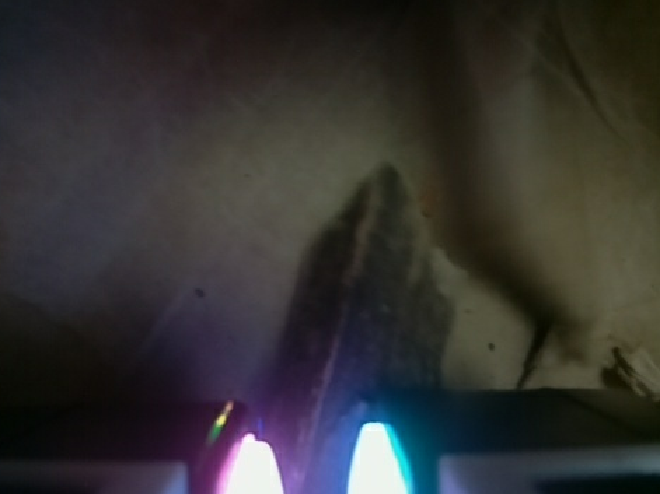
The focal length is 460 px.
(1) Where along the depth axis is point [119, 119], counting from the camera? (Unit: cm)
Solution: Roughly 6.3cm.
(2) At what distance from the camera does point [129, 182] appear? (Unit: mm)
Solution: I'd estimate 65mm.
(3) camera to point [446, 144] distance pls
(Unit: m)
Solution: The camera is 0.090m from point [446, 144].
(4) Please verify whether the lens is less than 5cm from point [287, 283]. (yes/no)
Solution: No.
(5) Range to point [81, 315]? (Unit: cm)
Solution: The camera is 6.1cm from point [81, 315].
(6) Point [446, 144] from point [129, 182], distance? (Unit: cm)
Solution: ~5.8cm
